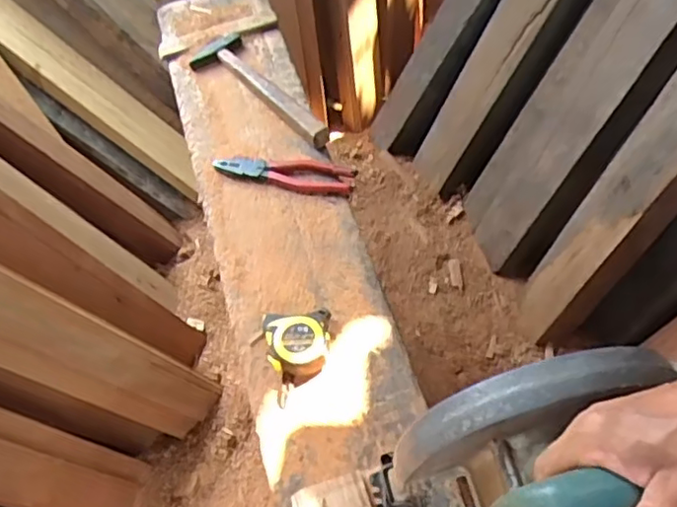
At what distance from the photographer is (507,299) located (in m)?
1.34

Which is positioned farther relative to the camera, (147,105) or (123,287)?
(147,105)

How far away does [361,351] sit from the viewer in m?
0.70

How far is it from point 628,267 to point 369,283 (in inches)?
23.85

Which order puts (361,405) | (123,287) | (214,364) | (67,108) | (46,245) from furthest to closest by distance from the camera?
(67,108) > (214,364) > (123,287) > (46,245) > (361,405)

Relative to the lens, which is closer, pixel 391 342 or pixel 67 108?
pixel 391 342

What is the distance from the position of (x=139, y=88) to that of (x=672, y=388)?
1.22m

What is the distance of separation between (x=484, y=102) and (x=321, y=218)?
0.65 meters

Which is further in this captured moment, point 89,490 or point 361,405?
point 89,490

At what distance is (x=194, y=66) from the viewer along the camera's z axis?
0.95 m

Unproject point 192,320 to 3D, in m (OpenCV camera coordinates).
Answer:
(-0.271, 0.124, 1.178)

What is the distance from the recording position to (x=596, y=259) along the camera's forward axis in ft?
3.50

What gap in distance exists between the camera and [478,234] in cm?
132.6

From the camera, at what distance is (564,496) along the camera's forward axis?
34.3cm

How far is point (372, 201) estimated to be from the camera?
4.726 feet

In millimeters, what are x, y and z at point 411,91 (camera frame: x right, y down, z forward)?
(160, -358, 1395)

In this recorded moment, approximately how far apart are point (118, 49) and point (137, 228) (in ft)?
1.22

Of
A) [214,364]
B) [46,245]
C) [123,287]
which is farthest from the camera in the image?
[214,364]

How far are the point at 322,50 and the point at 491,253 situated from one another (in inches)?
22.69

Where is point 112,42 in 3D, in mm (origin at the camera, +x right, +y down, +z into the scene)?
(-454, -423, 1271)

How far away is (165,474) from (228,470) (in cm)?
9.3

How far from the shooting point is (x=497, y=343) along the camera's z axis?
129.1cm

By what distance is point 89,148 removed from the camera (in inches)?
49.37
